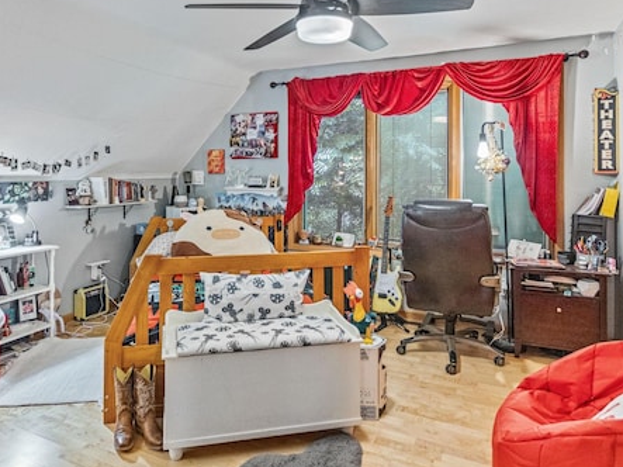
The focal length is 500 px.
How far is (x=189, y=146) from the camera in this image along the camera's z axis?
5.13 metres

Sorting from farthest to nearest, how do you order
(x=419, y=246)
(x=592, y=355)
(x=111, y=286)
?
(x=111, y=286)
(x=419, y=246)
(x=592, y=355)

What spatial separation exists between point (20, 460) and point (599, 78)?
4363 millimetres

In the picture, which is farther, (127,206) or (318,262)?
(127,206)

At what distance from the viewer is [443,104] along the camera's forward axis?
440 cm

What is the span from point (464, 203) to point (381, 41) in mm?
1186

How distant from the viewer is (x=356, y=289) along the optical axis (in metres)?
2.77

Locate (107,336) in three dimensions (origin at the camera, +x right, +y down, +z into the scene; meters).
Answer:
(-1.03, 0.52, 2.47)

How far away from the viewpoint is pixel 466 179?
172 inches

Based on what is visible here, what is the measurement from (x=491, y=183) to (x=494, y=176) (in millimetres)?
70

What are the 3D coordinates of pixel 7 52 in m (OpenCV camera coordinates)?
(-1.74, -1.03, 2.69)

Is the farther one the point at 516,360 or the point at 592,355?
the point at 516,360

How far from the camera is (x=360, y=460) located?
2320mm

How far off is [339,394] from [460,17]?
248 centimetres

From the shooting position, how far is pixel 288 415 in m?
2.39

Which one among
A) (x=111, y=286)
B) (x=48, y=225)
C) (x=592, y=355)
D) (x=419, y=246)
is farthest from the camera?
(x=111, y=286)

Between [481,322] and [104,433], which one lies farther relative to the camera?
[481,322]

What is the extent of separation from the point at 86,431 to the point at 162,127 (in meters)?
2.86

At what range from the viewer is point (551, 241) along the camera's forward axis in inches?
161

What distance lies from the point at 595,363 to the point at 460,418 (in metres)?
0.88

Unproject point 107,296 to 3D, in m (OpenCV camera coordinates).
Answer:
(-1.92, 0.59, 4.60)

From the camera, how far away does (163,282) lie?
2.62m

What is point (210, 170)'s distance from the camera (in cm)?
527
